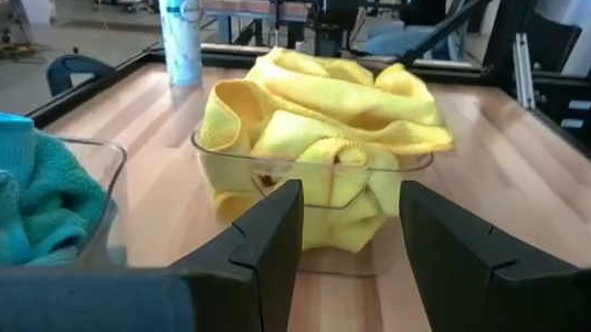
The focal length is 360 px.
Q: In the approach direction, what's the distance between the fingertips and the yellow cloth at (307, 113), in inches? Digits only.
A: 5.4
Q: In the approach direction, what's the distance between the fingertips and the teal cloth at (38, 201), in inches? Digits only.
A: 2.2
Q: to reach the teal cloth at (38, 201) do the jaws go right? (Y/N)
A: N
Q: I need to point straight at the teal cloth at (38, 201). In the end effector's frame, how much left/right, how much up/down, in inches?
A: 6.0 left, then 1.3 down
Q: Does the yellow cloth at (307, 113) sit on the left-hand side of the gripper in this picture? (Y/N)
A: Y
